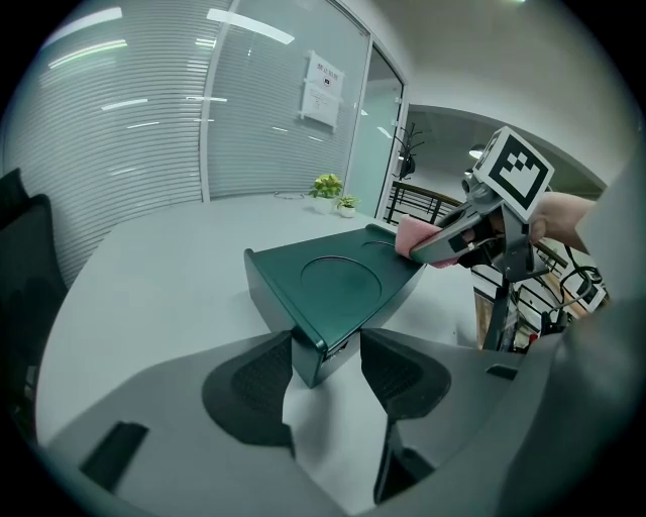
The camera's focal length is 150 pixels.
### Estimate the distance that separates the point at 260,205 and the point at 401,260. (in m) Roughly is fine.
About 0.59 meters.

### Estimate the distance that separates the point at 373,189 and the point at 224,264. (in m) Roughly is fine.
About 1.97 meters.

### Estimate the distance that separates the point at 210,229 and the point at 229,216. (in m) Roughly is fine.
About 0.11 meters.

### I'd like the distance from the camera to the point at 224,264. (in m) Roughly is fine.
About 0.24 meters.

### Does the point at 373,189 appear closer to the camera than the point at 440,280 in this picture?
No.

